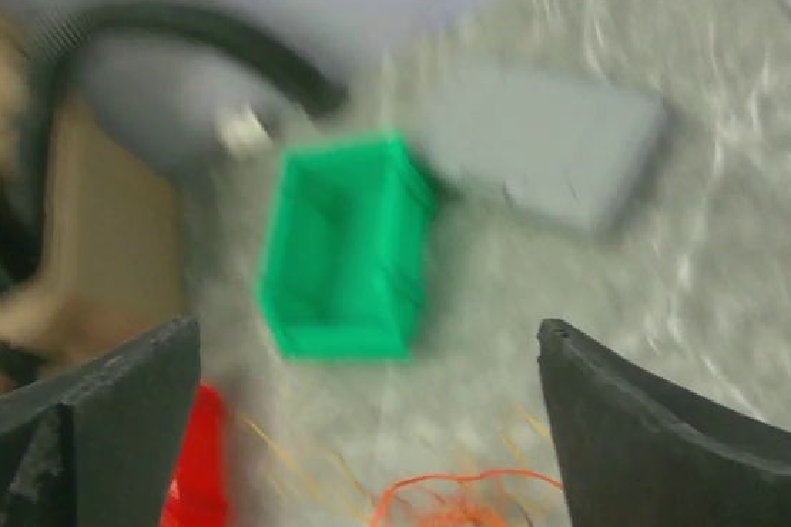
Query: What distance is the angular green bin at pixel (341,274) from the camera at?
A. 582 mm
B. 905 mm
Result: A. 582 mm
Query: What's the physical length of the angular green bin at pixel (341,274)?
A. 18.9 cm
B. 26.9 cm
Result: A. 18.9 cm
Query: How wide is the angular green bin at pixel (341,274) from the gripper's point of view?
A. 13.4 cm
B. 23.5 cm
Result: A. 13.4 cm
